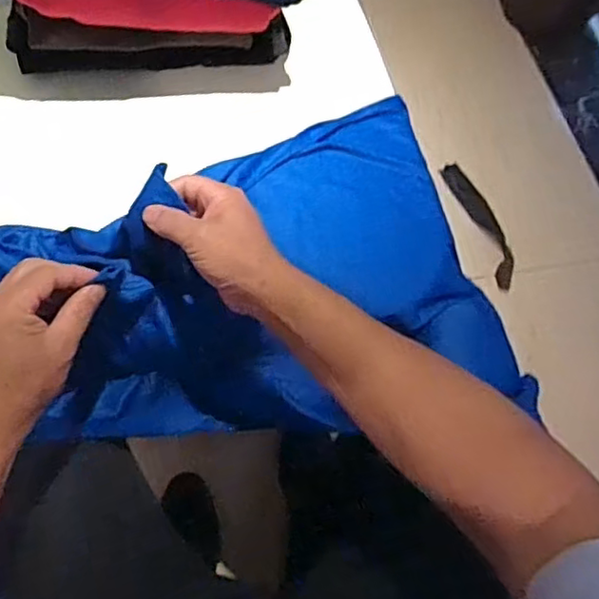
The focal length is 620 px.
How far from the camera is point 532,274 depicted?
135.9 cm

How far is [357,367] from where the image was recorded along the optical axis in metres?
0.458

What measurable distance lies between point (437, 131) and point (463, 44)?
25.3 centimetres

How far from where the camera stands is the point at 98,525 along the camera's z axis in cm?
62.6

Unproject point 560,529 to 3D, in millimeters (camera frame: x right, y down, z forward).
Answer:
(143, 124, 398)

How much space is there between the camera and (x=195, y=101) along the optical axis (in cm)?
70.2

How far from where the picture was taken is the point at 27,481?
1.900ft

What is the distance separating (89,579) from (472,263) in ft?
3.187

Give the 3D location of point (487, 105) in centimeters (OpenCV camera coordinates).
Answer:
(40.5, -44.4, 139.5)

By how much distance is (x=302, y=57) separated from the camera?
73.9cm

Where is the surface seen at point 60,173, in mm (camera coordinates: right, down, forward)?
(-263, -140, 638)

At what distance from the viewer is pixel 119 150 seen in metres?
0.661

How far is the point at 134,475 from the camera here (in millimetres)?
669

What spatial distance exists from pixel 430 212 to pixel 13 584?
53.4 cm

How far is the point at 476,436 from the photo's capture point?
42.4 centimetres
